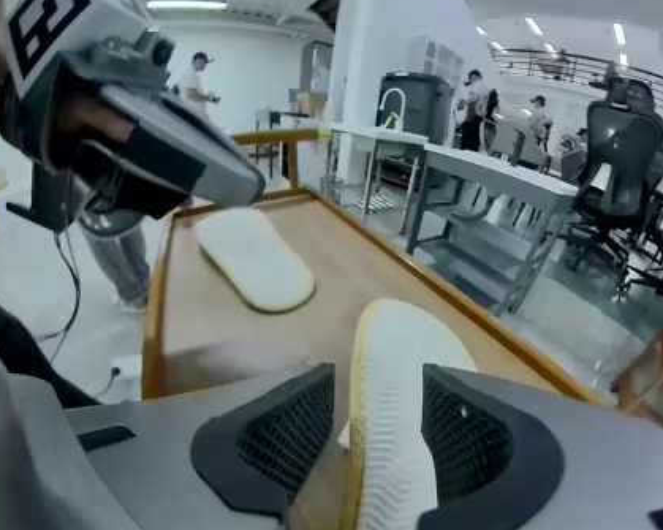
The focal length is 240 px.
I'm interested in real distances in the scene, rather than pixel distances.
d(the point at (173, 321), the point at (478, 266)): 1438 millimeters
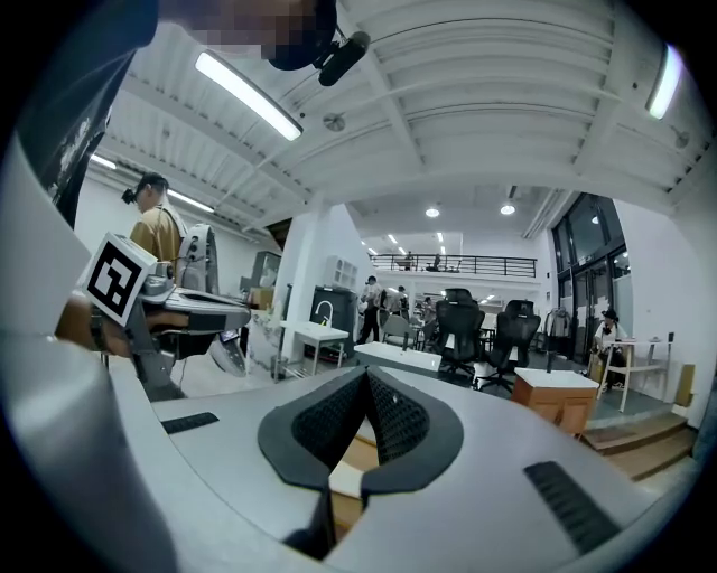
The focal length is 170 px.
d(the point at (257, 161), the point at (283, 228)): 2012 millimeters
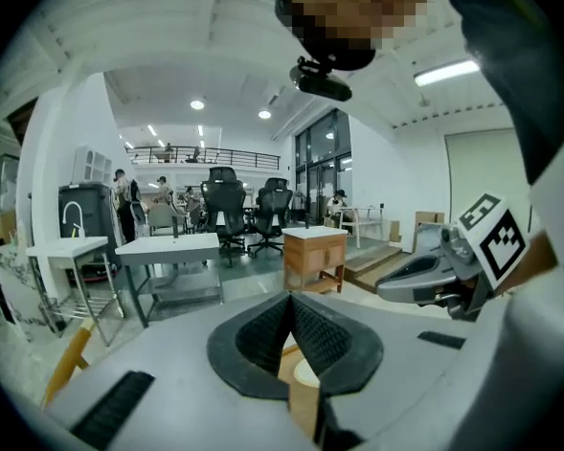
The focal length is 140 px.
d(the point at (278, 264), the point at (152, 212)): 1624 millimeters
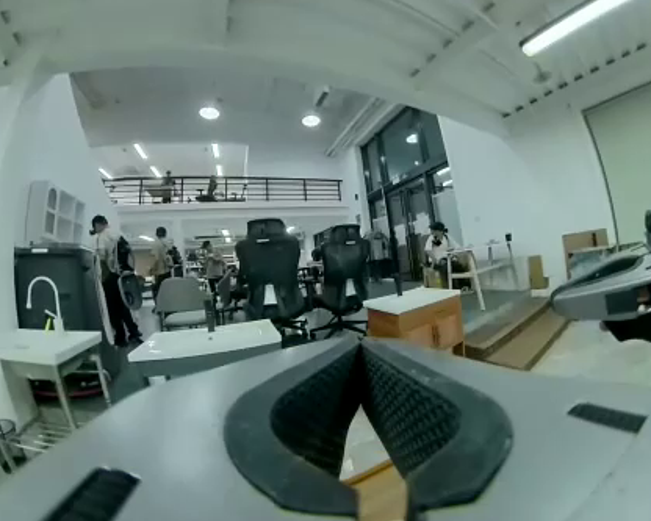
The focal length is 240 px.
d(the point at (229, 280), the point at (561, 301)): 2780 millimeters
